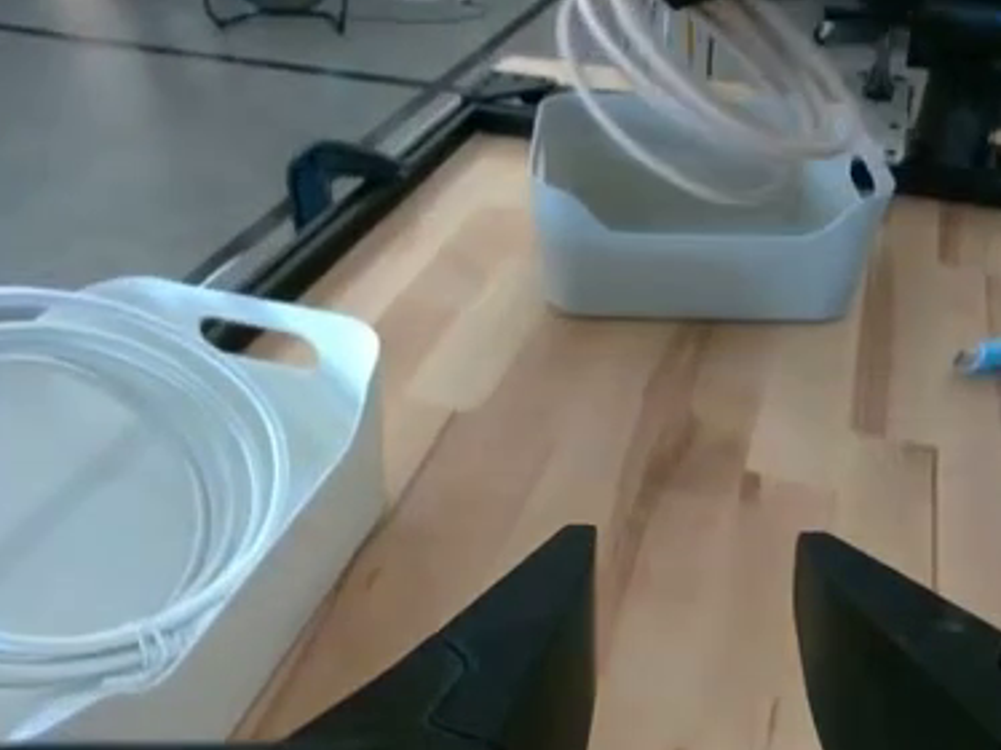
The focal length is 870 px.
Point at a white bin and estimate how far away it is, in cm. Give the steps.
Location: (649, 250)
Edge pixels: (533, 194), (862, 269)
Apparent span = √((862 − 533)² + (269 − 194)²) = 337 px
Real span ≈ 18.3 cm
Distance = focal length × real span / apparent span = 870 × 18.3 / 337 = 47.2 cm
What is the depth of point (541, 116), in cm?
51.6
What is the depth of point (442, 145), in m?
0.646
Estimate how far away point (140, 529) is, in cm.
35.4
